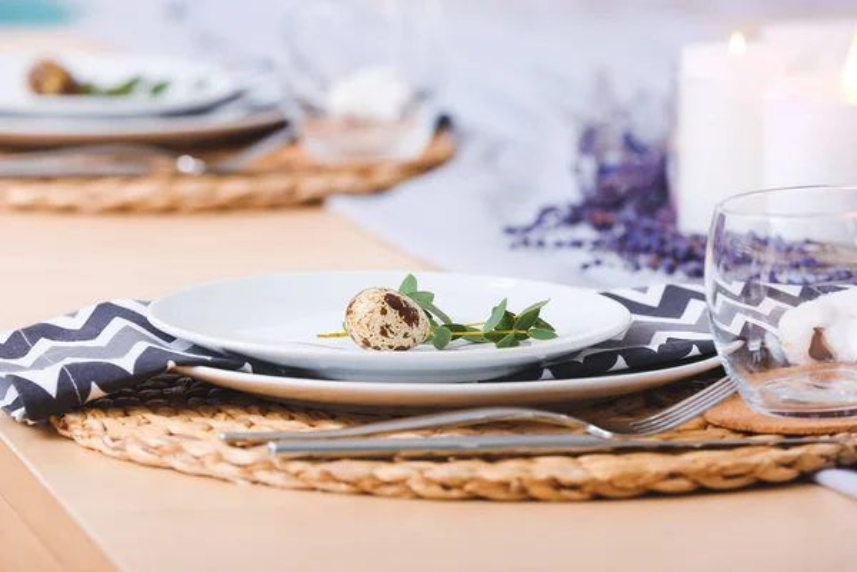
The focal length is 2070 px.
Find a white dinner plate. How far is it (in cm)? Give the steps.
Pixel: (444, 391)
Edges: (174, 369), (719, 365)
Span in the image = √((719 − 174)² + (369 − 365)²) = 545 px
True span ≈ 22.4 cm
Distance = focal length × true span ÷ span in the image = 2070 × 22.4 ÷ 545 = 85.1 cm
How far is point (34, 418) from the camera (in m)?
0.891
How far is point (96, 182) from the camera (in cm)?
154.2
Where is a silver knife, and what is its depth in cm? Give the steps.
Pixel: (513, 446)
Edges: (269, 451), (856, 442)
Span in the image = √((856 − 269)² + (451 − 442)²) = 587 px
True span ≈ 23.3 cm
Distance = focal length × true span ÷ span in the image = 2070 × 23.3 ÷ 587 = 82.2 cm
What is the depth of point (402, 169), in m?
1.599
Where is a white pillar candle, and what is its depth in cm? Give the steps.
Pixel: (719, 126)
Edges: (697, 232), (737, 35)
Span in the image = √((737 − 697)² + (232 − 35)²) = 201 px
True span ≈ 11.9 cm
Distance = focal length × true span ÷ span in the image = 2070 × 11.9 ÷ 201 = 122.6 cm
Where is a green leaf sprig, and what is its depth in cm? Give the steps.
Pixel: (474, 332)
Edges: (317, 335), (554, 332)
Span in the image = √((554 − 317)² + (335 − 332)²) = 237 px
True span ≈ 10.3 cm
Distance = focal length × true span ÷ span in the image = 2070 × 10.3 ÷ 237 = 90.0 cm
